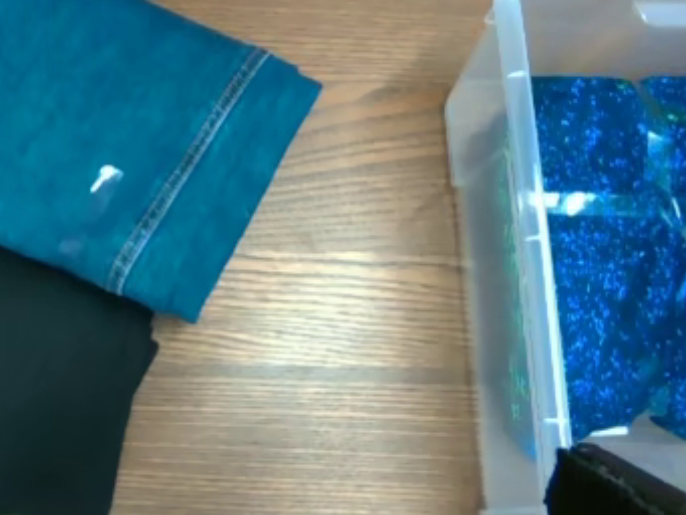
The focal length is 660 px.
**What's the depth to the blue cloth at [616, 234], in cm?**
39.9

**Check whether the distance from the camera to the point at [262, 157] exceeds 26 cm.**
yep

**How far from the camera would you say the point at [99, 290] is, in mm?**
364

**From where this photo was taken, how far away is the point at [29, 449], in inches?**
13.5

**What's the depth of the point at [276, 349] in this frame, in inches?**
16.3

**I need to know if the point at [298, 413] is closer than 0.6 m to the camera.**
yep

